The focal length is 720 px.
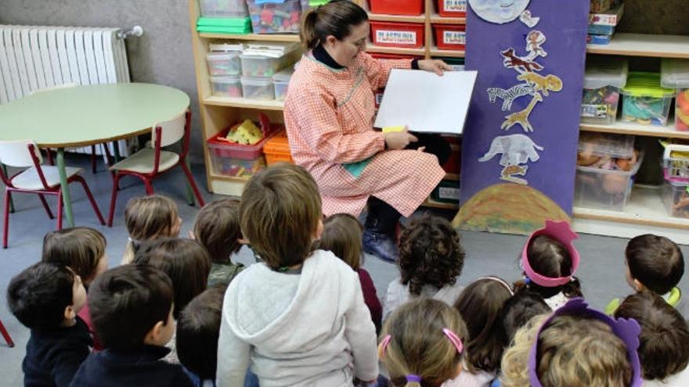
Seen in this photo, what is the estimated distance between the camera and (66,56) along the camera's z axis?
4.12 meters

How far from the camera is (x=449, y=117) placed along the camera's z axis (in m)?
2.92

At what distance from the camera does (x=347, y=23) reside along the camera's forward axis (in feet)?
9.20

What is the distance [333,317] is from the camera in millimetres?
1573

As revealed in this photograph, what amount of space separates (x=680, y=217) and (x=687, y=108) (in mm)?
517

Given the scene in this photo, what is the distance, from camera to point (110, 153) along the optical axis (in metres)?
4.35

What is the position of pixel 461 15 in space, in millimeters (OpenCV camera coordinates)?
(511, -779, 3139)

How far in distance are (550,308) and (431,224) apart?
1.55 ft

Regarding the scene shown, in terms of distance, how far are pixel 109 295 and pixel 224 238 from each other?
27.0 inches

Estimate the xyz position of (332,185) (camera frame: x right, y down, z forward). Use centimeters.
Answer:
(-5, -3, 305)

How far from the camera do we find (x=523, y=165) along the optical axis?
3.21 metres

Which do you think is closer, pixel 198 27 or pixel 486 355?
pixel 486 355

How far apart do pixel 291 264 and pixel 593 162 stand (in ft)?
6.82

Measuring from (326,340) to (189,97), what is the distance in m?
2.57

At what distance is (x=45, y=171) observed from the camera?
11.6ft

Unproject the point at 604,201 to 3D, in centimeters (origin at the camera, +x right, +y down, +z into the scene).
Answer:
(119, 4, 330)

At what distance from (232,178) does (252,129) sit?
29 centimetres

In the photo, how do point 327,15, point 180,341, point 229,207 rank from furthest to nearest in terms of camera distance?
point 327,15, point 229,207, point 180,341

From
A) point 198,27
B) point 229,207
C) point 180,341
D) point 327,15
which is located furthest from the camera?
point 198,27

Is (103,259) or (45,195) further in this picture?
(45,195)

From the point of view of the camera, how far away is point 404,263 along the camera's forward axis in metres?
2.15

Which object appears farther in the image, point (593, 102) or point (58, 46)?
point (58, 46)

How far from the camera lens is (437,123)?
291cm
